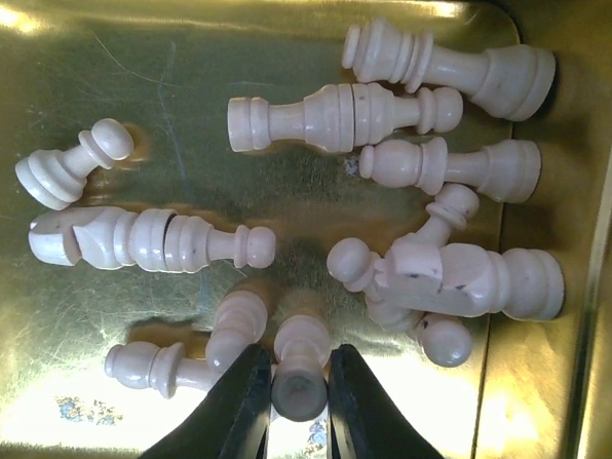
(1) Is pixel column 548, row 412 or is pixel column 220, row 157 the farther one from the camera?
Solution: Pixel column 220, row 157
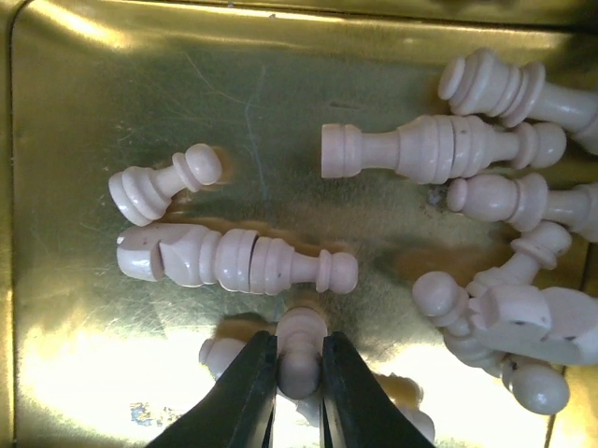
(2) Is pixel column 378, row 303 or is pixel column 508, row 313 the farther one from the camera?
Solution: Pixel column 378, row 303
